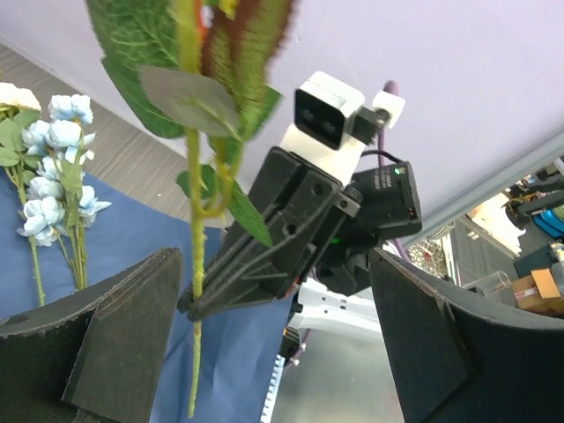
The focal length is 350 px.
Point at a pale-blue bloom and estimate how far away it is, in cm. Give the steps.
Position in the image: (44, 213)
Edge pixels: (35, 239), (48, 197)
Size in pixels = √((48 - 35)² + (239 - 197)²) = 44 px
Physical size ≈ 5.9 cm
Depth = focal length · physical size / size in pixels = 350 · 5.9 / 44 = 46.9 cm
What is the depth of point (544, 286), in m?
2.35
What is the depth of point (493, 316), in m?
0.07
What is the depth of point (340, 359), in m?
0.64
